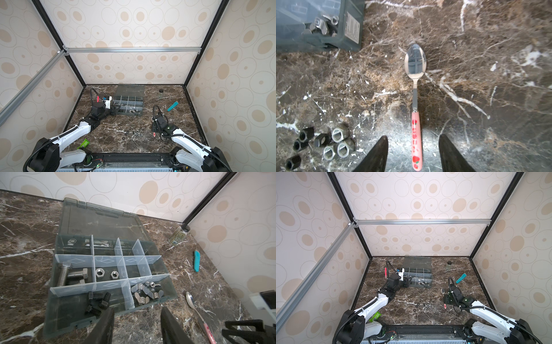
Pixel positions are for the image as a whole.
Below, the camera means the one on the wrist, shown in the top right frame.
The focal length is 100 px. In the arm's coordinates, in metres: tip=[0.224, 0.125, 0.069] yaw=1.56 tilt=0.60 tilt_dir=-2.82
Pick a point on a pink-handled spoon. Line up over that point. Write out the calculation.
Pink-handled spoon: at (415, 62)
Spot straight below the gripper: (420, 125)
Offset right in the picture ≈ -0.005 m
Offset up in the picture ≈ 0.085 m
Picture right, in the arm's axes = (cos(yaw), sin(yaw)) = (cos(1.56), sin(1.56)) = (0.011, 1.000)
Picture up, in the arm's axes = (-sin(yaw), cos(yaw)) = (-1.000, 0.011)
Move = offset right × picture right + offset up × picture up = -0.005 × (0.011, 1.000) + 0.085 × (-1.000, 0.011) = (-0.085, -0.004) m
Target = tip + move = (0.224, 0.125) + (-0.085, -0.004) = (0.139, 0.121) m
Length of the move = √((-0.085)² + (-0.004)²) = 0.085 m
Lined up already (within 0.02 m)? 0.085 ≥ 0.02, so no
